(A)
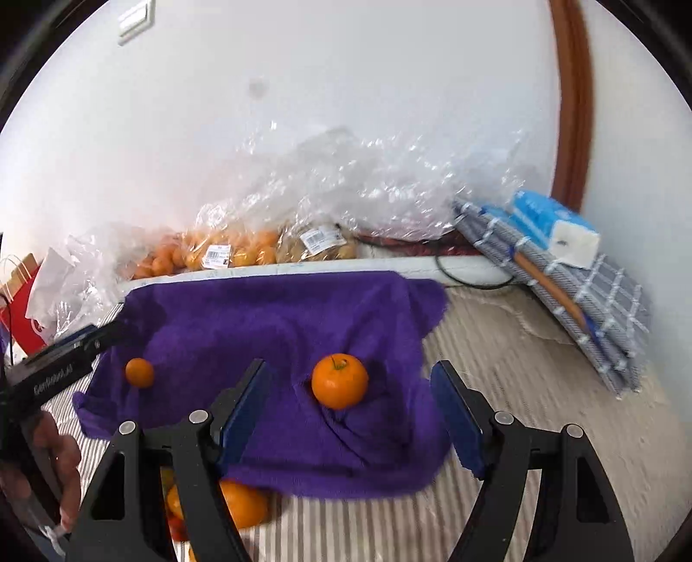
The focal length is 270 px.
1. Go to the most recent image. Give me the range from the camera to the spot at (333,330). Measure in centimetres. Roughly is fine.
25
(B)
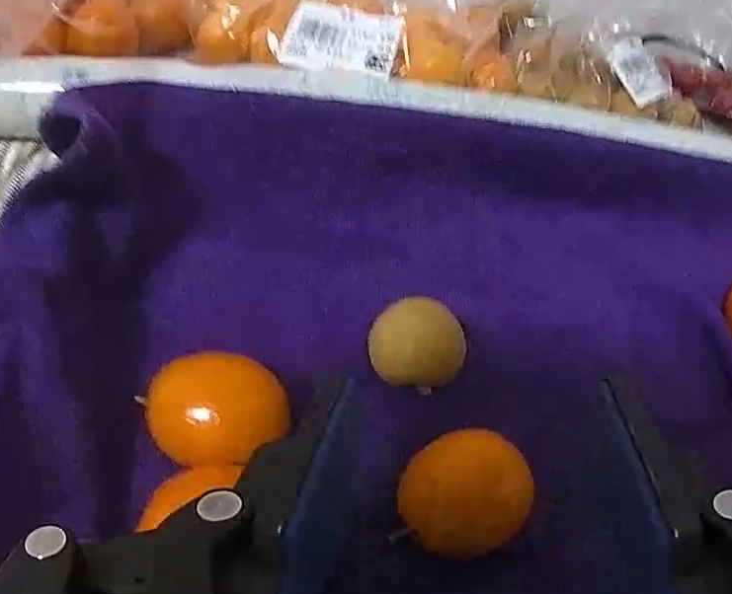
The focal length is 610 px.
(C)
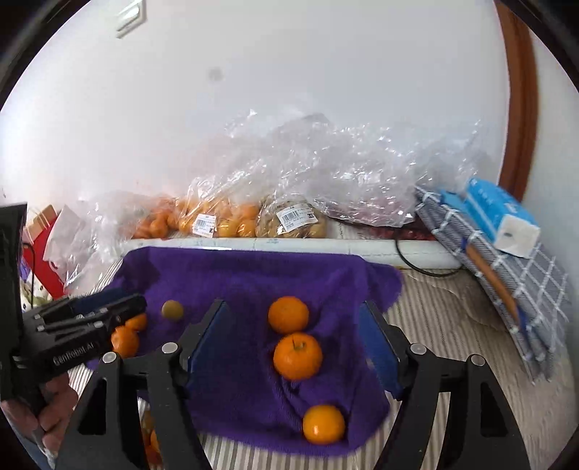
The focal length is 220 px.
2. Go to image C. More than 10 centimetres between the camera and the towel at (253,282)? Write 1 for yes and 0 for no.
1
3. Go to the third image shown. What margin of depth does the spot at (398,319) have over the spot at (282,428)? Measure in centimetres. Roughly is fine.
8
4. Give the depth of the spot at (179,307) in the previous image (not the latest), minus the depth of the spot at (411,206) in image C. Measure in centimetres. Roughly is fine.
-6
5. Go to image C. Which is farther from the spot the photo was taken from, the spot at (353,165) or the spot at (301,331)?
spot at (353,165)
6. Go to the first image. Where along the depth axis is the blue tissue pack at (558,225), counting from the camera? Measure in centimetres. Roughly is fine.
24
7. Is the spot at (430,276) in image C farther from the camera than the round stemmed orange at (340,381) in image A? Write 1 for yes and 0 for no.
1
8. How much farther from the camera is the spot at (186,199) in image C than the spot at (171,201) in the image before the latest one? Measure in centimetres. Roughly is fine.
20
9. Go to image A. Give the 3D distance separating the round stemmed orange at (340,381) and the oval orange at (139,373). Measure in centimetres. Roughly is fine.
21
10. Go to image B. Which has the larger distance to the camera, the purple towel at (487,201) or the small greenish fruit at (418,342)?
purple towel
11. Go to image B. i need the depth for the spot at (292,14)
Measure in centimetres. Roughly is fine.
28
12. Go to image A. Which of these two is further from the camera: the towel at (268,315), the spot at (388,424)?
towel at (268,315)
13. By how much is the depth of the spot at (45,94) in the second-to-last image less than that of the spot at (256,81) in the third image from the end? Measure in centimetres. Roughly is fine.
7
